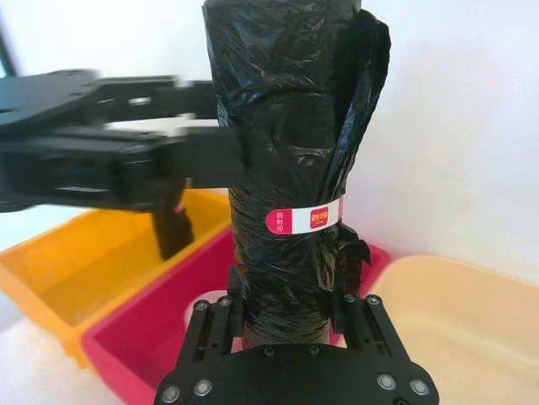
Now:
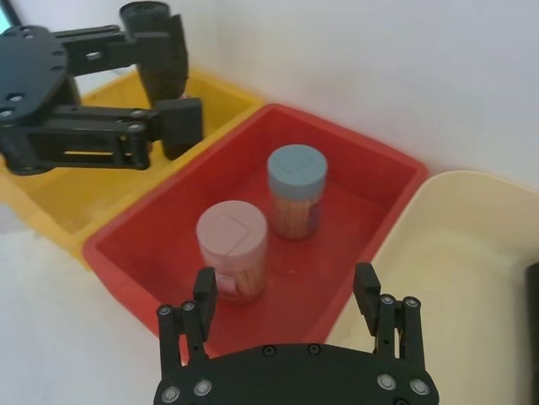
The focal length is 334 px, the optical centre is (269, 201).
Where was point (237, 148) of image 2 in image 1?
[224, 247]
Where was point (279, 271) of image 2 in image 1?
hidden
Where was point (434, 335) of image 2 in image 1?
out of view
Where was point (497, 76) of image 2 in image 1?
[426, 177]
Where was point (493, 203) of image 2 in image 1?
[452, 282]
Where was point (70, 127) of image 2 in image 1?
moved
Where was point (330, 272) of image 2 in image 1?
hidden
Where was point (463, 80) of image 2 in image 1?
[403, 181]
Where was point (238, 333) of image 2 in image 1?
out of view
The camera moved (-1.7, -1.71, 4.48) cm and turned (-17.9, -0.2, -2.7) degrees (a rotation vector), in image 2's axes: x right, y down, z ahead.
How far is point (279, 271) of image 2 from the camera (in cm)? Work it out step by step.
Same point in image 1: hidden, so can't triangulate
Depth by eye ≈ 30.5 cm
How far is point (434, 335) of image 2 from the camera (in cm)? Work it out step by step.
Same point in image 1: out of view, so can't triangulate
Depth by eye ≈ 26.8 cm
